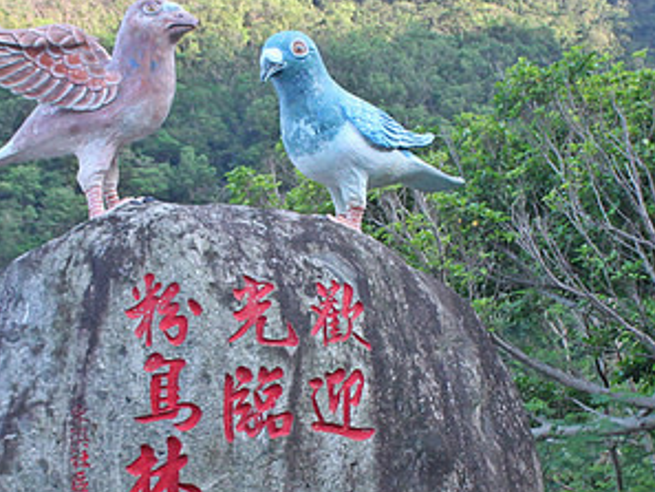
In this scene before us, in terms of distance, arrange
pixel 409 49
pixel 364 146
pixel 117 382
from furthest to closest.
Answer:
pixel 409 49 → pixel 364 146 → pixel 117 382

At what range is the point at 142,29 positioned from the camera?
3932 millimetres

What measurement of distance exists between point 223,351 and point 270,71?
3.45ft

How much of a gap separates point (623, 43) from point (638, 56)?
11.1 metres

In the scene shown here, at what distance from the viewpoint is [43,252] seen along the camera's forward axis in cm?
358

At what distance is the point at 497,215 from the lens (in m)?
5.93

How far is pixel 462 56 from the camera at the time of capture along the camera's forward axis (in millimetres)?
14964

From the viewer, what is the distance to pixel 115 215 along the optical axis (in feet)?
11.9

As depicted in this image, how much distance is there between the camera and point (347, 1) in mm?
21556

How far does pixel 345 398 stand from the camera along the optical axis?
11.7 ft

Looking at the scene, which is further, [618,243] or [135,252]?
[618,243]

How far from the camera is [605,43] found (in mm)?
15984

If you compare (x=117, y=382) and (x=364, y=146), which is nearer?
(x=117, y=382)

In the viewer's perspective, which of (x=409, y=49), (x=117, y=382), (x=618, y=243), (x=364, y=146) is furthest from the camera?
(x=409, y=49)

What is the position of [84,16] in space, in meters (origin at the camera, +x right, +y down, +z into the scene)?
(-3.80, -3.57, 19.88)

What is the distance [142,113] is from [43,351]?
887 mm

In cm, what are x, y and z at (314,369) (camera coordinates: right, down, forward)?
(-4, 36, 354)

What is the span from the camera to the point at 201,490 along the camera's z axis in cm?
336

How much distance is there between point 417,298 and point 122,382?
100cm

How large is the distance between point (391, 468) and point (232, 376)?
55 centimetres

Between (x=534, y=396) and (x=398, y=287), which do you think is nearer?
(x=398, y=287)

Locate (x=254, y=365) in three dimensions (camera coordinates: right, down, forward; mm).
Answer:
(-205, 339, 3479)

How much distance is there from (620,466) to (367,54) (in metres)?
9.85
